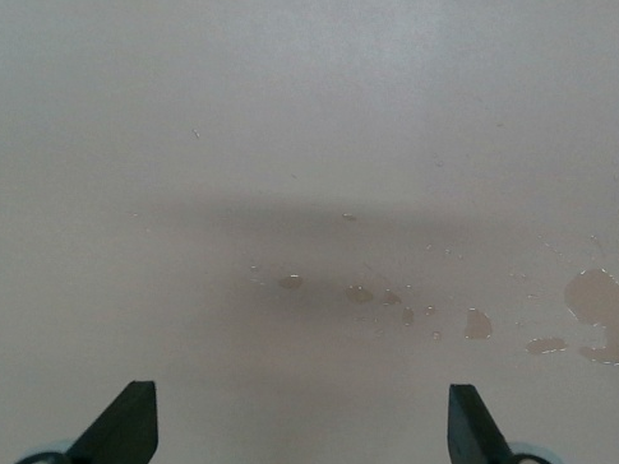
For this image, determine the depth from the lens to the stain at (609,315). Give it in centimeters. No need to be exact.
It's roughly 52 cm from the lens.
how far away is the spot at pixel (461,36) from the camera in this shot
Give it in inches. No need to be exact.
Maybe 18 in.
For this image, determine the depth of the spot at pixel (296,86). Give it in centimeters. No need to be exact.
Approximately 49 cm.
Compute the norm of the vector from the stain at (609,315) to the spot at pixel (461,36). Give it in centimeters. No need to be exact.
Approximately 34 cm.
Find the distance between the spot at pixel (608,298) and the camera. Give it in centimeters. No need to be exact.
Approximately 52 cm.
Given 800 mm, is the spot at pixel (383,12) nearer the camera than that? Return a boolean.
true
